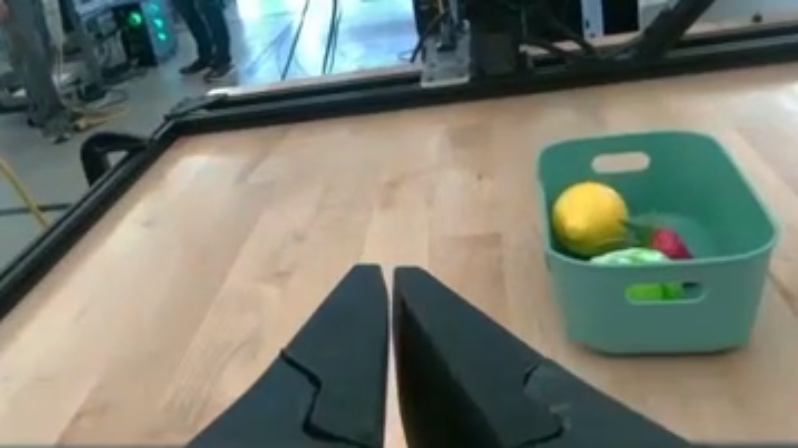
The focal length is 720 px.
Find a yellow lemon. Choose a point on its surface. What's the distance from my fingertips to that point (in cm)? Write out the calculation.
Where the fingertips would meet: pixel (393, 305), depth ~ 11.0 cm
Yellow lemon: pixel (591, 212), depth ~ 41.6 cm
Forward = object depth - fingertip depth = 41.6 - 11.0 = 30.6 cm
Right of the fingertips ~ 14.3 cm
Down from the fingertips ~ 0.1 cm
Straight-line distance = sqrt(forward**2 + right**2 + down**2) = sqrt(30.6**2 + 14.3**2 + 0.1**2) = 33.8 cm
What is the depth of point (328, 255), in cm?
50.3
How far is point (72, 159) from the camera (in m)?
3.447
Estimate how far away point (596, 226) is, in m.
0.413
